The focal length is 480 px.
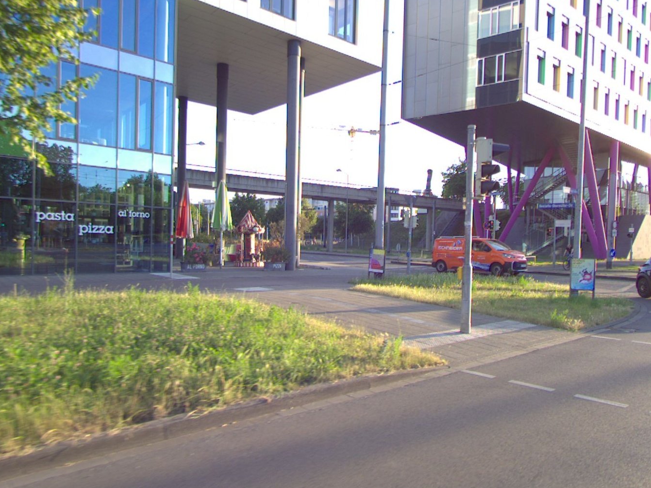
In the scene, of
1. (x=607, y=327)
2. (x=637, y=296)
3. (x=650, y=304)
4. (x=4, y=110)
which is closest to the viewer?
(x=4, y=110)

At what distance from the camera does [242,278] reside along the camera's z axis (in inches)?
627

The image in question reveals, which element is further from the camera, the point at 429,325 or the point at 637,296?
the point at 637,296

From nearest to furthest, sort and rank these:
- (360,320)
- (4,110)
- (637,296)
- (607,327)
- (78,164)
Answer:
(4,110) < (360,320) < (607,327) < (637,296) < (78,164)

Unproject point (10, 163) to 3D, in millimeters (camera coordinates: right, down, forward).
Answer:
(-10208, -2515, 15128)

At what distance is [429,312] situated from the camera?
993 cm

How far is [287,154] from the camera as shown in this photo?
23083mm

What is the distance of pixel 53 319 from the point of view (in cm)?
657

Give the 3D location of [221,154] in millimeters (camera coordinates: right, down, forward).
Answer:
(-5753, -4700, 26140)

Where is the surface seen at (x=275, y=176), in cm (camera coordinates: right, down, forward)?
(-513, -651, 4821)

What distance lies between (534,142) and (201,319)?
54.8 m

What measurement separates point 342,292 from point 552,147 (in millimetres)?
50872

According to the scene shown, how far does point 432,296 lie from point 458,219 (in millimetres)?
64565

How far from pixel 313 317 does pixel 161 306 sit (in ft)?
8.64

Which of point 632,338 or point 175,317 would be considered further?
point 632,338

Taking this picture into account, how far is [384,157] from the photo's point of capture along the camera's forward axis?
733 inches

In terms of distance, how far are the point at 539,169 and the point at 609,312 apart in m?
49.6

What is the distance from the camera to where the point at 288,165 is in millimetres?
23060

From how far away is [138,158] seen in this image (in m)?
17.8

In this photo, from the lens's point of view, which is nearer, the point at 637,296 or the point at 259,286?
the point at 259,286

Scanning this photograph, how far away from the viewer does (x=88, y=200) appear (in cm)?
1666

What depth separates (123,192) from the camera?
21.4 metres

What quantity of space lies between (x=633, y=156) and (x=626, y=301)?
5600 centimetres
